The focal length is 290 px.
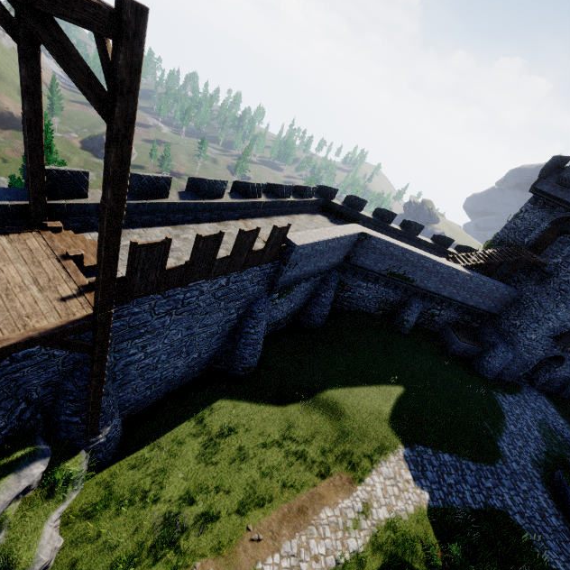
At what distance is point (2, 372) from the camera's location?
7.32 meters

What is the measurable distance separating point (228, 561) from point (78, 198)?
13.0 m

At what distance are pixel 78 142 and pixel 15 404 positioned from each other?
91.0 meters

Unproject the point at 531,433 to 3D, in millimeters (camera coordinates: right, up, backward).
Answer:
(18344, -11019, -21459)

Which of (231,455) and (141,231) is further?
(231,455)

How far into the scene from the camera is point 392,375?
20.1 meters

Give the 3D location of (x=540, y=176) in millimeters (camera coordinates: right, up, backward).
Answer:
(22779, 9705, -25615)

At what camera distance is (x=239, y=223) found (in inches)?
610

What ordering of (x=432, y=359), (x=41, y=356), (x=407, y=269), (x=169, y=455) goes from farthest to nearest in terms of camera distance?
(x=432, y=359)
(x=407, y=269)
(x=169, y=455)
(x=41, y=356)

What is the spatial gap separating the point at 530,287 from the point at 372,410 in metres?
18.9

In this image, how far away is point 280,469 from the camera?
13.2 metres

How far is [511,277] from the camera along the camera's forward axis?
26.3 metres

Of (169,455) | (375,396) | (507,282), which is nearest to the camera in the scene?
(169,455)

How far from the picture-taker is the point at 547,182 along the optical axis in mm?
25196

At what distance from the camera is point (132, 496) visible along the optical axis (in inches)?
413

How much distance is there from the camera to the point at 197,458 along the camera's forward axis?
41.6ft

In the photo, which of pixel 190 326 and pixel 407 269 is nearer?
pixel 190 326

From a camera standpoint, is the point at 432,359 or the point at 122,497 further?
the point at 432,359

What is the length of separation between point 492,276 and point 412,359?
43.4 feet

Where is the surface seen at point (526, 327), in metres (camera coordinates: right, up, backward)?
(20.12, -3.55, -24.03)

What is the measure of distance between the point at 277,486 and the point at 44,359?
10.2m

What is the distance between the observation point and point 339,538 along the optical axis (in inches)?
434

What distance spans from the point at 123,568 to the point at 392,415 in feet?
46.4
